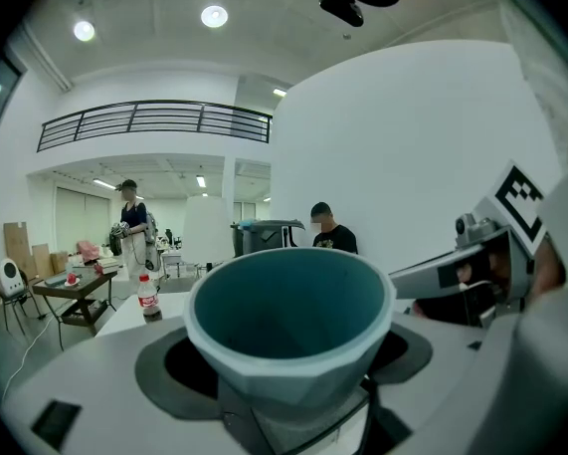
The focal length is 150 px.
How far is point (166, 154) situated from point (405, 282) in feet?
11.345

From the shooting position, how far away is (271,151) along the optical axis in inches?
117.97

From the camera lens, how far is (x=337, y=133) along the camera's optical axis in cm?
144.0

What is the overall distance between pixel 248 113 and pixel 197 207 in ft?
11.923

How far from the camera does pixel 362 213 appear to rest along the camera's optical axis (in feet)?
3.973

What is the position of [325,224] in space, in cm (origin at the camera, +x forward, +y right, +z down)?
(123.5, 35.0, -2.6)

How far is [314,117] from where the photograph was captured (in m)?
1.761

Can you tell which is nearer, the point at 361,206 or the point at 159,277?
the point at 361,206

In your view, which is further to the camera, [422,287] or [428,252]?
[428,252]

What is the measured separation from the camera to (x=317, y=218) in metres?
1.221

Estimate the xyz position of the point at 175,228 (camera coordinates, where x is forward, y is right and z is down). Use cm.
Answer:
(489.0, -397.7, -0.4)

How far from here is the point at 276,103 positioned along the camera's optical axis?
12.734 feet

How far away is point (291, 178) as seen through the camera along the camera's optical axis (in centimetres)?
224.3

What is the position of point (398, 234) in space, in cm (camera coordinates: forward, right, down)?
(93.3, 82.8, 4.2)

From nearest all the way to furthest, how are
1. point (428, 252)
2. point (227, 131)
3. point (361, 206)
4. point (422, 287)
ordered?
point (422, 287)
point (428, 252)
point (361, 206)
point (227, 131)

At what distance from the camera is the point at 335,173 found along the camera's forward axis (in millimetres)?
1484

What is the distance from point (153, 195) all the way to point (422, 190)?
6811 millimetres

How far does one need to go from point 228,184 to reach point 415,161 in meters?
2.742

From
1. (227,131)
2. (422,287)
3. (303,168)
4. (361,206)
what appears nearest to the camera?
(422,287)

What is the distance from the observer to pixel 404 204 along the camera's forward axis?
901 millimetres

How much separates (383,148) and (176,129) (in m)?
3.386

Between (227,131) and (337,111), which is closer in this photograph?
(337,111)

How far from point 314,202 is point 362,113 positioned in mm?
1071
